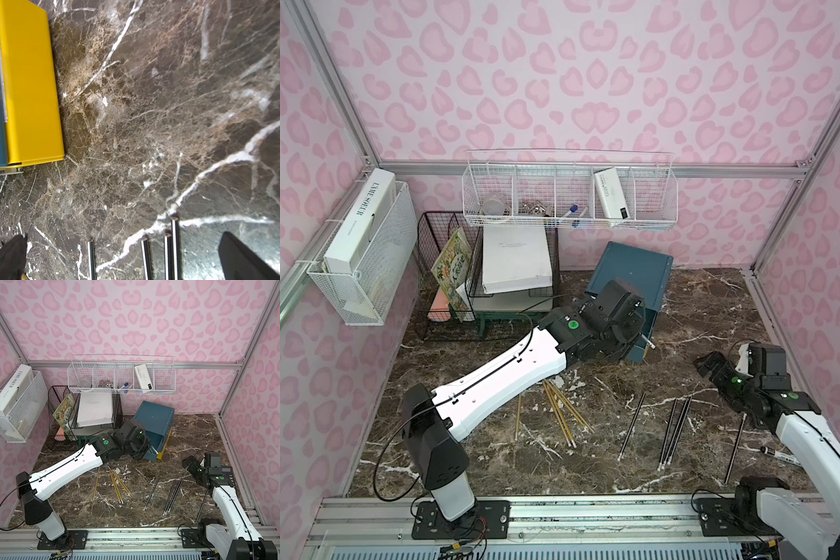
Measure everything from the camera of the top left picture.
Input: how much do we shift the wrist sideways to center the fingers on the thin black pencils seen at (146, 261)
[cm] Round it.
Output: 3 right
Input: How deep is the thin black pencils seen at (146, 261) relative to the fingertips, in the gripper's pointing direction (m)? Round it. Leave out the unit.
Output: 0.06
